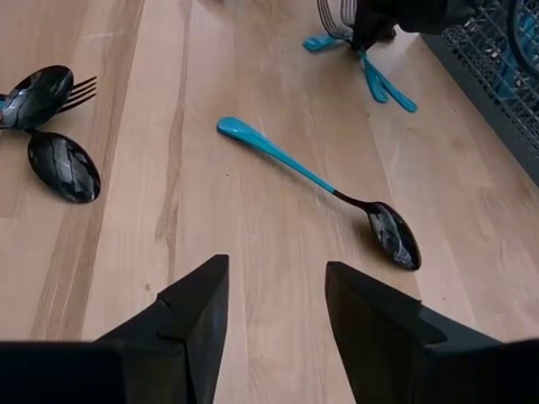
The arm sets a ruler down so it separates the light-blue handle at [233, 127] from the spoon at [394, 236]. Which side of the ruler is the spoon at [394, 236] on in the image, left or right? right
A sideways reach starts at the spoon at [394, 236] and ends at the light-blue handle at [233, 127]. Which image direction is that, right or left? left
